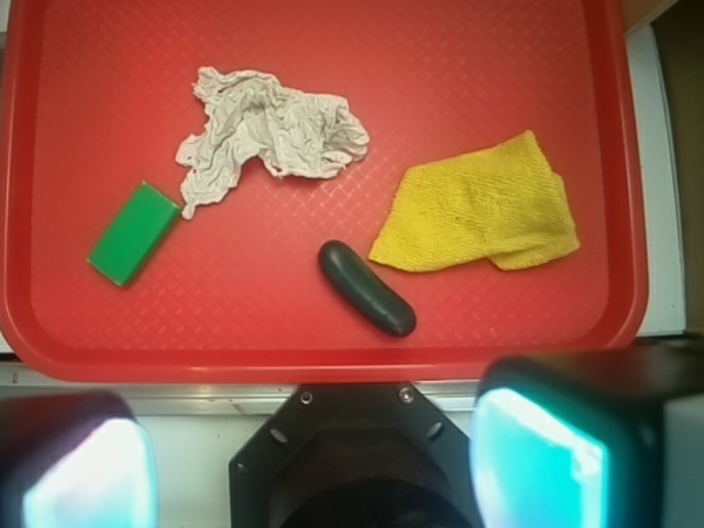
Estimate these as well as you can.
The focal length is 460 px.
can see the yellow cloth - Yes
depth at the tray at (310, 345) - 0.274m
